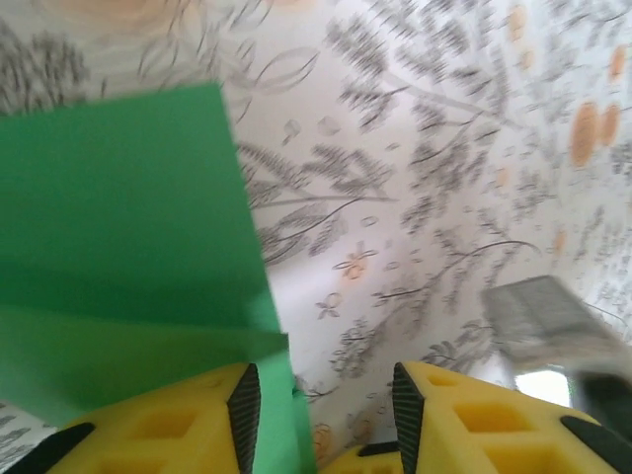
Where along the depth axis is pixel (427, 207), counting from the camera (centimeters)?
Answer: Somewhere near 15.5 cm.
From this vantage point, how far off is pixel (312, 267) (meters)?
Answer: 0.126 m, roughly.
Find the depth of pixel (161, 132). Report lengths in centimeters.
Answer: 8.7 cm from the camera.
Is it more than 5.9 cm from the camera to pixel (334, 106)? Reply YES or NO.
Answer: YES
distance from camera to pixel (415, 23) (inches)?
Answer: Estimated at 5.2 in.
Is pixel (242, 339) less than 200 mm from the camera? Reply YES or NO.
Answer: YES
